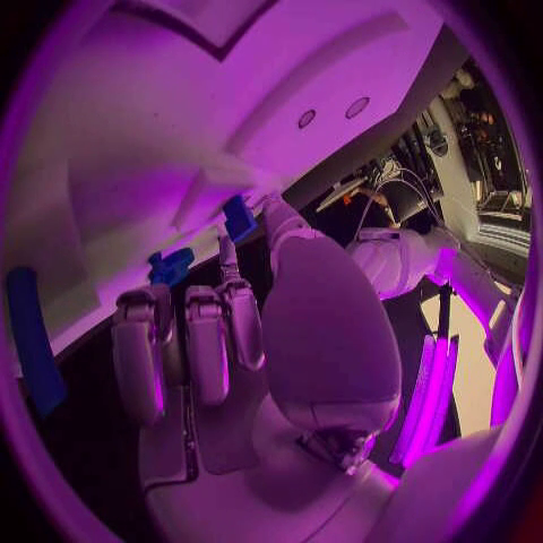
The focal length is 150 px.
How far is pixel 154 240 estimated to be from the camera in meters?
0.103

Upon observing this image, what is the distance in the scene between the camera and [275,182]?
154mm

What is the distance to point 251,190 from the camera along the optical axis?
5.36 inches

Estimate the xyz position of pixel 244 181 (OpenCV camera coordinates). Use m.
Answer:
(-0.018, -0.057, 0.114)

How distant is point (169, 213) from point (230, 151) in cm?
5.3

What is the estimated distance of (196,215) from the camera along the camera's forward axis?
0.106 metres

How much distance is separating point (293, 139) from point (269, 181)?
0.055 m

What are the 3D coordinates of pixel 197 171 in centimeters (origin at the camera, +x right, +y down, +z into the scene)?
(-4.0, -4.5, 7.5)

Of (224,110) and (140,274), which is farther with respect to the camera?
(140,274)

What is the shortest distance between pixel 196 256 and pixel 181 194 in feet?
0.542

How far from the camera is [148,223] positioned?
81 millimetres

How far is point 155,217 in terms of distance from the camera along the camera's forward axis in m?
0.082

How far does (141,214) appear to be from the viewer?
69mm

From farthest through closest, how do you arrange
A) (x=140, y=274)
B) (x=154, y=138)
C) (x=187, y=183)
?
(x=140, y=274)
(x=187, y=183)
(x=154, y=138)

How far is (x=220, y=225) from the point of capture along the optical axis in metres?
0.178

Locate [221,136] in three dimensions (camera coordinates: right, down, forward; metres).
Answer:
(-0.023, -0.053, 0.063)

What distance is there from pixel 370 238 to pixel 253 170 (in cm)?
22.1

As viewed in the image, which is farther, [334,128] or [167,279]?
[167,279]

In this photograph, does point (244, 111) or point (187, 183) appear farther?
point (187, 183)

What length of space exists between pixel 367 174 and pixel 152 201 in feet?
5.100

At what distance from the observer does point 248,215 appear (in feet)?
0.383

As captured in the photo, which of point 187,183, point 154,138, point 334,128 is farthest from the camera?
point 334,128

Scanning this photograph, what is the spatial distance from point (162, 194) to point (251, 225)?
0.215ft
